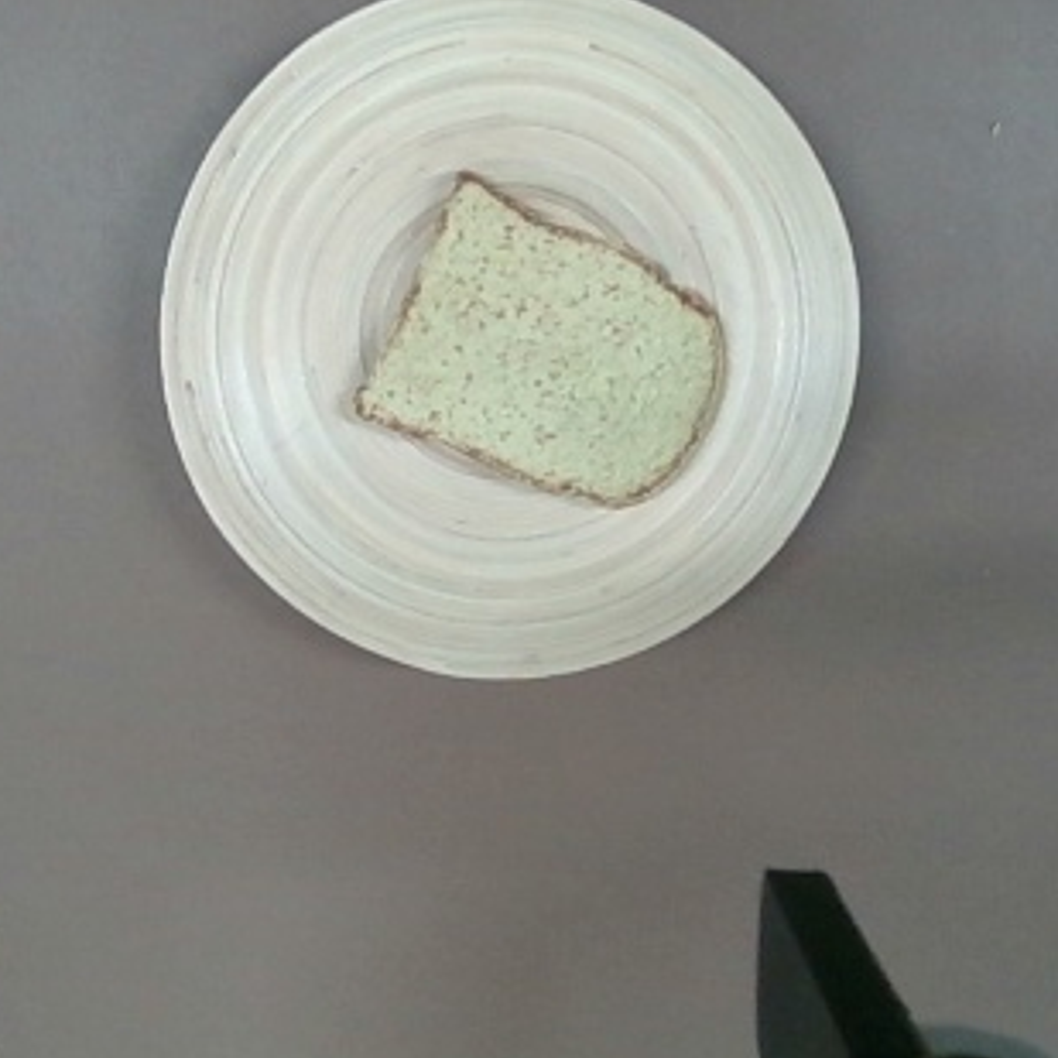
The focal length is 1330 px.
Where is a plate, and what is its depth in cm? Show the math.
Location: (566, 90)
Edges: (162, 326), (857, 326)
Size in the image = 857 - 162 = 695 px
Real size ≈ 30.4 cm
Depth = focal length · real size / size in the image = 1330 · 30.4 / 695 = 58.2 cm
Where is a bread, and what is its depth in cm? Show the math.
Location: (546, 354)
Edges: (412, 294), (703, 429)
Size in the image = √((703 - 412)² + (429 - 294)²) = 321 px
Real size ≈ 14.2 cm
Depth = focal length · real size / size in the image = 1330 · 14.2 / 321 = 58.8 cm
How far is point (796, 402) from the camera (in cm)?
58.4
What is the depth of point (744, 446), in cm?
58.9
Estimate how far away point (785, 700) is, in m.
0.63
